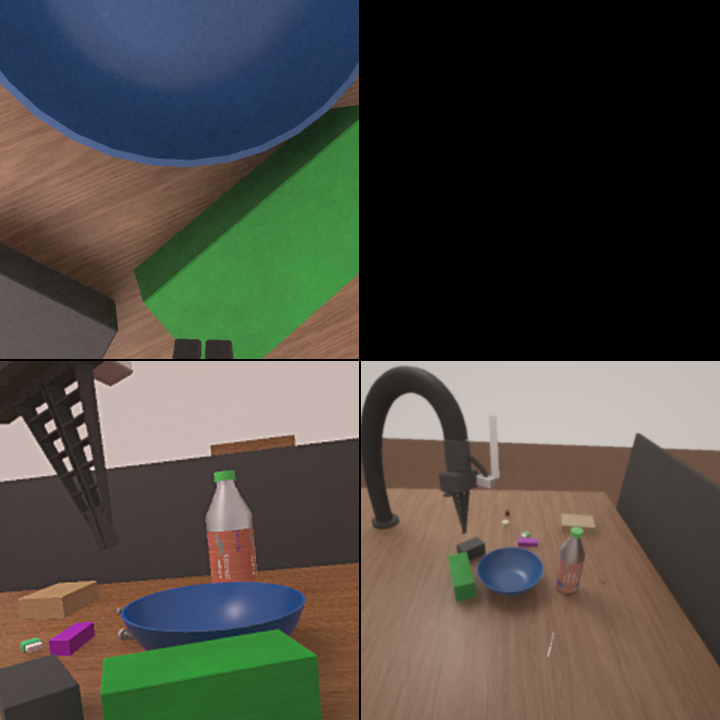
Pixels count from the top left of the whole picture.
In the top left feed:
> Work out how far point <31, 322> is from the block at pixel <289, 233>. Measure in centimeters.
approximately 12 centimeters
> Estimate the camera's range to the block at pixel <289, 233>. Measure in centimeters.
approximately 23 centimeters
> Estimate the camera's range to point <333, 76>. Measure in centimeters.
approximately 24 centimeters
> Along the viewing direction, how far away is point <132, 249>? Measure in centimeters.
approximately 28 centimeters
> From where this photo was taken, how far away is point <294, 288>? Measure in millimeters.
approximately 235 millimeters
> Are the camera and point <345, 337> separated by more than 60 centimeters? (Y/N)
N
